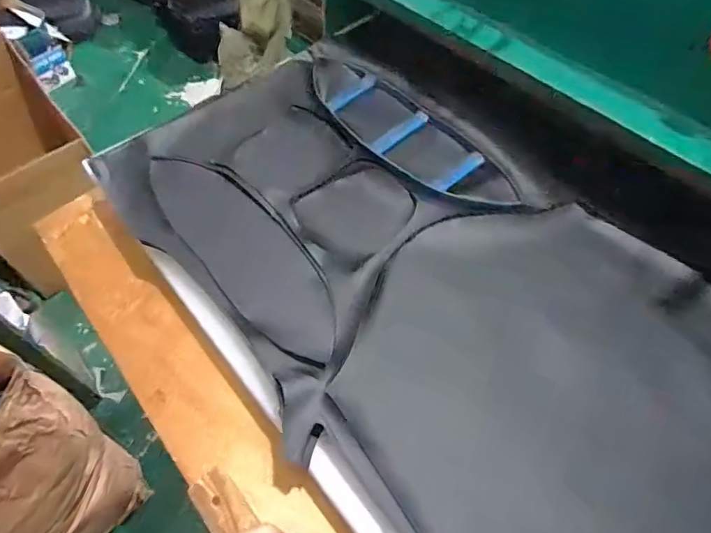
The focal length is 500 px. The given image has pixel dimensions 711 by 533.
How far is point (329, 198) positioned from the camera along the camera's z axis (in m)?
0.592

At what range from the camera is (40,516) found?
38.82 inches

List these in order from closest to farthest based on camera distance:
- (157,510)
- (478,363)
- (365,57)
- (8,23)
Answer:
(478,363) → (365,57) → (157,510) → (8,23)

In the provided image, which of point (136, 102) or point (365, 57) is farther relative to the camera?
point (136, 102)

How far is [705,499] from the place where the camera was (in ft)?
1.514

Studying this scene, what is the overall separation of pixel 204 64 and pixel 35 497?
220.0cm

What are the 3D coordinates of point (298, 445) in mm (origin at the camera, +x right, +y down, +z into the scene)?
(-54, 163, 451)

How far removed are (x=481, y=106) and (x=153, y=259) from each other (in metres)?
0.459

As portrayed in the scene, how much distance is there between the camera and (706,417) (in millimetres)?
497

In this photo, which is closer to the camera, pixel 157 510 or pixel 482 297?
pixel 482 297

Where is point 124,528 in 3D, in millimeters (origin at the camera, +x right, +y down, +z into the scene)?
(-657, 741, 1341)

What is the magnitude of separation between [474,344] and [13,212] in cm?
143.8

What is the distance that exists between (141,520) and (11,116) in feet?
5.374

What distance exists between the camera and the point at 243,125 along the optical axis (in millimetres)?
660

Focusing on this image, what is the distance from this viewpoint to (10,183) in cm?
136.5

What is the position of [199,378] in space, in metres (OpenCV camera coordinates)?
(-0.178, 0.127, 0.547)

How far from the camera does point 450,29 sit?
2.095ft

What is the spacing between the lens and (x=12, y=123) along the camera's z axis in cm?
189.9

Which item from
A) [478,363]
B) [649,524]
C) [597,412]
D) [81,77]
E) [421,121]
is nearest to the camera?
[649,524]

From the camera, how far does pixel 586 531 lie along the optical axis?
1.605 feet

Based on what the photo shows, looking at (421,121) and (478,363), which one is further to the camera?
(421,121)

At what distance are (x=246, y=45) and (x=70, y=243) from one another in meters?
1.732

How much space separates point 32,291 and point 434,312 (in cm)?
145.8
